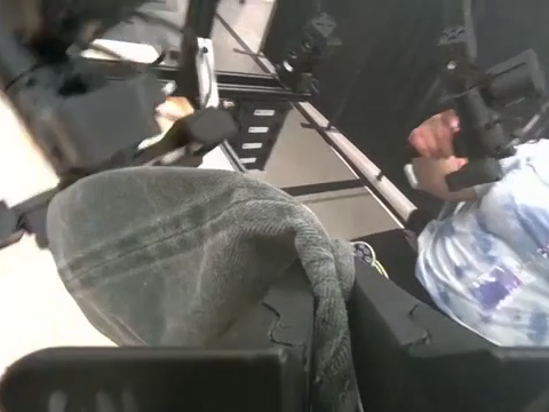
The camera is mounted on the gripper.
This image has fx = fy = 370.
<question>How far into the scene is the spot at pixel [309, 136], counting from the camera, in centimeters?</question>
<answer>The depth is 247.9 cm.</answer>
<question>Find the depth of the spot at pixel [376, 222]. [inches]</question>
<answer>Around 79.9 in.</answer>
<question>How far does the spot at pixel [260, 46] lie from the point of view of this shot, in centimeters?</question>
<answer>Roughly 316.3 cm.</answer>
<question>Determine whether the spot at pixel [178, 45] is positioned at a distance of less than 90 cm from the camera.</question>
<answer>Yes</answer>
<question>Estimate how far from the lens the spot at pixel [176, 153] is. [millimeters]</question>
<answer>The spot at pixel [176, 153] sits about 271 mm away.</answer>
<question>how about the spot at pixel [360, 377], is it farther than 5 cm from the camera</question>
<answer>Yes</answer>
